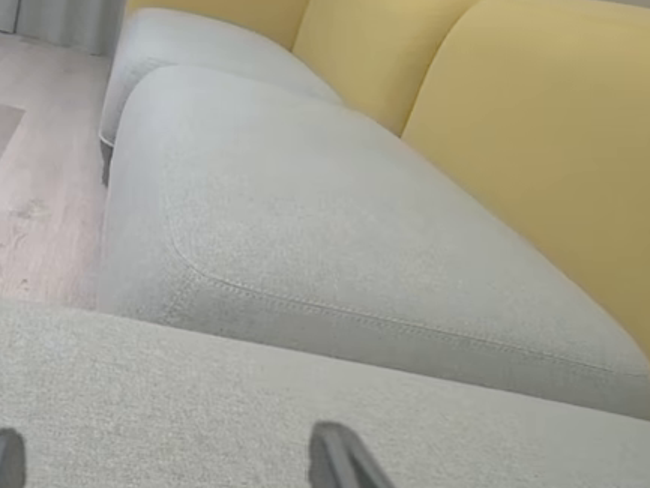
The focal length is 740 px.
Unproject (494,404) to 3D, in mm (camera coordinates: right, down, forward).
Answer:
(110, 107, 506)

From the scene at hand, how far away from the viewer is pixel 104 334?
0.424 m

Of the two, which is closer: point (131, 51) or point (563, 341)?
point (563, 341)

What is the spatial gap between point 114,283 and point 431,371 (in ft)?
1.123

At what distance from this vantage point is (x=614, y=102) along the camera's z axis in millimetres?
1150

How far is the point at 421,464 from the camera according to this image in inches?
15.06

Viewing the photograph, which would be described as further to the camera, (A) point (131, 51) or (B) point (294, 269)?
(A) point (131, 51)

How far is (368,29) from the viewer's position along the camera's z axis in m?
2.135

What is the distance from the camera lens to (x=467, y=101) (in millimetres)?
1554

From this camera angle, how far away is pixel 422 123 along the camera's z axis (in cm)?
170.3

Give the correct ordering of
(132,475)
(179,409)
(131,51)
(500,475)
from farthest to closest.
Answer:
(131,51)
(500,475)
(179,409)
(132,475)

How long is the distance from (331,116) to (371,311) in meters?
0.843

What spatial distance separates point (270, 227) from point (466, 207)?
454 millimetres

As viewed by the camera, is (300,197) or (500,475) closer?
(500,475)

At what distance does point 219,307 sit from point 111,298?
6.91 inches

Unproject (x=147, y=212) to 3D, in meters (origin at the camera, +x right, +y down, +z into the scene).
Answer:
(-0.198, -0.038, 0.828)

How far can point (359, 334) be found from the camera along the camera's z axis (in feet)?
2.288

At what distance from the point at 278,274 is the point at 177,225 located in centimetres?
12.8

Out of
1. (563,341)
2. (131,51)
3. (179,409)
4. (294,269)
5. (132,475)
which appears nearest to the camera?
(132,475)

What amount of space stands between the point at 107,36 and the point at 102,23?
0.063 m

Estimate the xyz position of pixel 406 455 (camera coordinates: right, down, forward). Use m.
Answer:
(0.043, 0.110, 0.387)

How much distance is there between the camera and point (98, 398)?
34.1cm

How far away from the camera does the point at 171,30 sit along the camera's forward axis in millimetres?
2195
